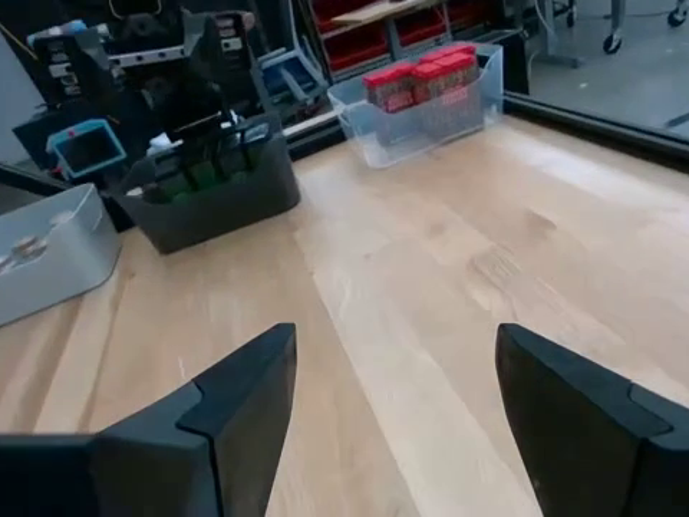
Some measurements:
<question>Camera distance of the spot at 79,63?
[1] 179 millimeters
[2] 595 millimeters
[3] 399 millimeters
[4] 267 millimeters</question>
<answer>3</answer>
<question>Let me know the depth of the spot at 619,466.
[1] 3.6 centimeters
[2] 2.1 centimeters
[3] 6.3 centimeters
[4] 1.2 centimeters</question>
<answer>3</answer>
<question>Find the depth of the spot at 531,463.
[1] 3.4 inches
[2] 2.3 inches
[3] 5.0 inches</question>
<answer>1</answer>
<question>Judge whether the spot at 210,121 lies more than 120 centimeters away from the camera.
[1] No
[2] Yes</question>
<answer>1</answer>
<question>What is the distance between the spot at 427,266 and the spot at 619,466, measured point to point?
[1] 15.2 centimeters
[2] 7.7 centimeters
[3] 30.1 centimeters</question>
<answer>3</answer>
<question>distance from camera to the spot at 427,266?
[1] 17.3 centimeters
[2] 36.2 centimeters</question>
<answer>2</answer>
